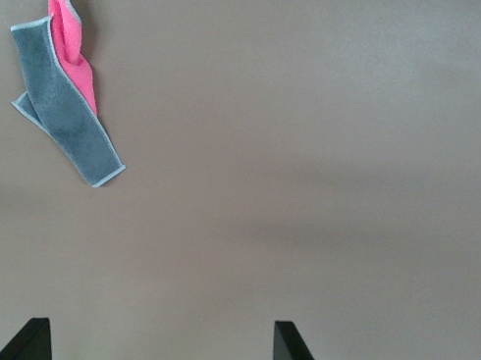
Input: To aim at the towel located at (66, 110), where should the TCP go, across and up or down?
1. right by 16 centimeters, up by 13 centimeters
2. right by 16 centimeters, down by 13 centimeters
3. left by 16 centimeters, up by 13 centimeters
4. left by 16 centimeters, down by 13 centimeters
Output: 3
